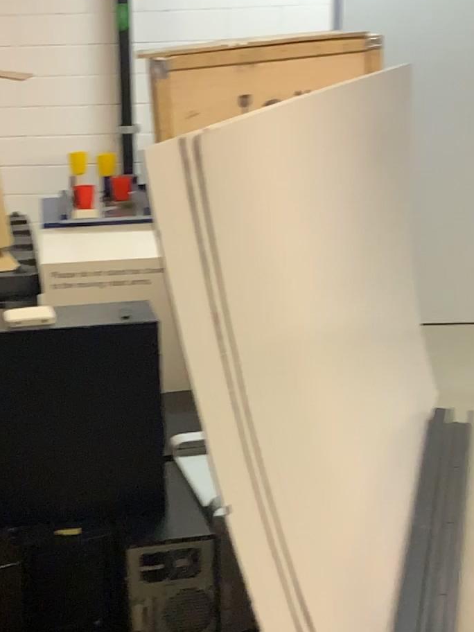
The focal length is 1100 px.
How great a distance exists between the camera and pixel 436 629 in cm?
288

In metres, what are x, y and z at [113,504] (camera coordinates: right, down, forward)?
(-0.28, 0.43, 2.50)

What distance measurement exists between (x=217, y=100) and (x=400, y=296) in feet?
3.84

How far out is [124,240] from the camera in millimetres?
3609

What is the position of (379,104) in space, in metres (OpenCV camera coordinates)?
(0.51, -0.77, 4.04)

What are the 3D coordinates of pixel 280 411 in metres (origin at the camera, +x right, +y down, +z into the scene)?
(0.10, 0.21, 2.49)

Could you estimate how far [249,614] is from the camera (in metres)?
2.58

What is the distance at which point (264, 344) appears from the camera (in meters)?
2.44

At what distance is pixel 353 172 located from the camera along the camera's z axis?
11.8 feet

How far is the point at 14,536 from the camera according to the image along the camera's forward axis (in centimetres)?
241

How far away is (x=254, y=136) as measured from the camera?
2.51 meters

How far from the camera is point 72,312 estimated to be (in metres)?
2.49

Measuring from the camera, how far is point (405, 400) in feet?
13.7
